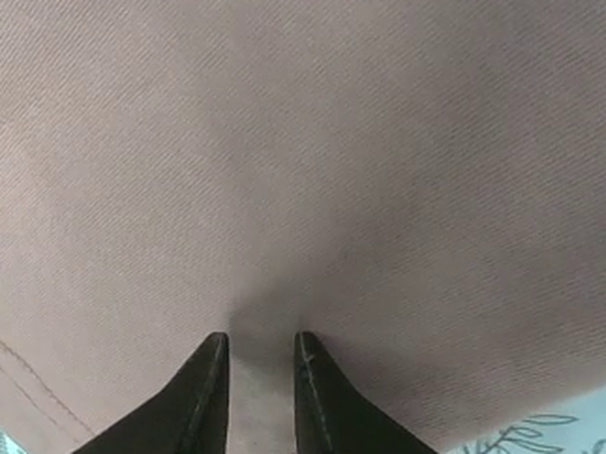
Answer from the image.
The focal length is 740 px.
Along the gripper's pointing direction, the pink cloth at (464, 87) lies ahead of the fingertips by 1.0 cm.
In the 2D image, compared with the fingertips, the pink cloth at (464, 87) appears higher.
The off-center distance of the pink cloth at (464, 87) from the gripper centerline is 3.1 cm to the right.
